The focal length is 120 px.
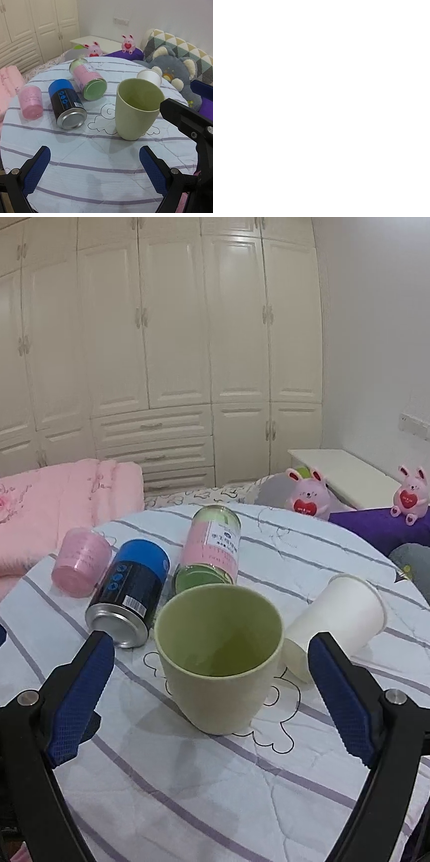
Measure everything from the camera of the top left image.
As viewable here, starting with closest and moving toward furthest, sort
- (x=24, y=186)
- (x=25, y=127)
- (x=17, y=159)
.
(x=24, y=186) < (x=17, y=159) < (x=25, y=127)

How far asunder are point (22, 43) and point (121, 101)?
1.905 m

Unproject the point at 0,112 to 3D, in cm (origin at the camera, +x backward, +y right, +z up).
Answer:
(-48.8, -63.9, -2.0)

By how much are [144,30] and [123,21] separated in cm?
29.8

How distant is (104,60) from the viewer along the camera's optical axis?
450 mm

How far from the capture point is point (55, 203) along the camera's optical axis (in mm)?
129

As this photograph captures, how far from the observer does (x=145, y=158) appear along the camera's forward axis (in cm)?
9.6

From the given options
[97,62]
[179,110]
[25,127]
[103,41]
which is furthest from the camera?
[103,41]

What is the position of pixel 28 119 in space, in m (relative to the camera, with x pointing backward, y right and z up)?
(-0.248, -0.198, -0.031)

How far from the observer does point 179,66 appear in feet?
2.200

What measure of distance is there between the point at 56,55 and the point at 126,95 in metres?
2.027

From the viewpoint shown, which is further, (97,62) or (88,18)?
(88,18)

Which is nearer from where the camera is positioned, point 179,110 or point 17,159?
point 179,110

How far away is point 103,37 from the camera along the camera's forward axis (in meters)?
1.529

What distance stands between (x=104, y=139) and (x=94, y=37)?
1811mm

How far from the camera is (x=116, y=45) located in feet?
4.338

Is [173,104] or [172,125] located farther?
[172,125]

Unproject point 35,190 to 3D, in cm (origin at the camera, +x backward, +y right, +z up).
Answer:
(-13.8, -12.4, -15.0)

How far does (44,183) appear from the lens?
0.152 metres

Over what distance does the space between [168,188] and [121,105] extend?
0.124m

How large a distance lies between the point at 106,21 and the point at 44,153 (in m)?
1.715

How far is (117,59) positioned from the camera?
18.48 inches

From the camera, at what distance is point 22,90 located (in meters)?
0.233
